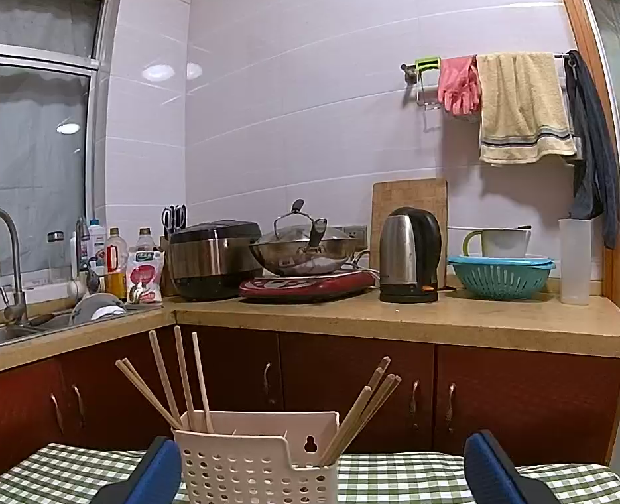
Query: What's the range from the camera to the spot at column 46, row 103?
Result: about 1447 millimeters
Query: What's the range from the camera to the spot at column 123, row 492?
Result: about 80 millimeters
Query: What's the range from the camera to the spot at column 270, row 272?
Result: about 1179 millimeters
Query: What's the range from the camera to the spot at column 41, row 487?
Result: about 466 millimeters
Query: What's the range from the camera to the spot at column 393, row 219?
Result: about 993 millimeters
